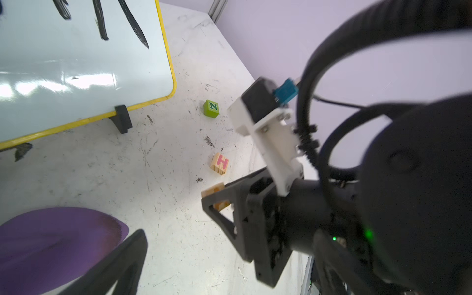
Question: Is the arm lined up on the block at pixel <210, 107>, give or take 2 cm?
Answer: Nope

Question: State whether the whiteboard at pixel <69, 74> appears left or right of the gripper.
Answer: left

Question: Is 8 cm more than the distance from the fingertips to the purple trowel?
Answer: Nope

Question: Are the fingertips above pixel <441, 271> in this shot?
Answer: Yep

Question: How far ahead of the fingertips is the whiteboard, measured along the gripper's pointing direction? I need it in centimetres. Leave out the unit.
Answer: 13.8

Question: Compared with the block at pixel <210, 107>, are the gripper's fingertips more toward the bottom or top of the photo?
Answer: Bottom

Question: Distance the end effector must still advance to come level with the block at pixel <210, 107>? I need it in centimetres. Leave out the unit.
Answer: 30.2

